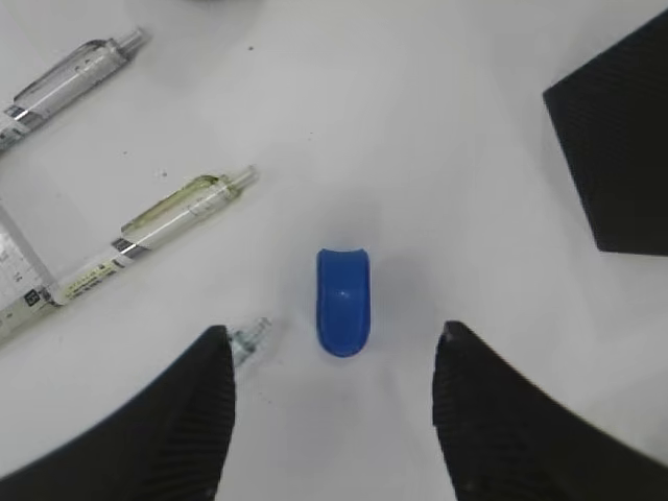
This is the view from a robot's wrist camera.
Is it the spot at pixel (604, 449) or the sharpener near (344, 297) that's farther from the camera?
The sharpener near (344, 297)
Please determine how far apart the sharpener near (344, 297) and the spot at pixel (625, 449) are. (in meters) Roughly is fine.
0.12 meters
Quick one: the spot at pixel (234, 450) or the spot at pixel (625, 449), which is farther out from the camera?
The spot at pixel (234, 450)
Does the spot at pixel (548, 287) fall at a range of less than 0.5 meters from the camera?
Yes
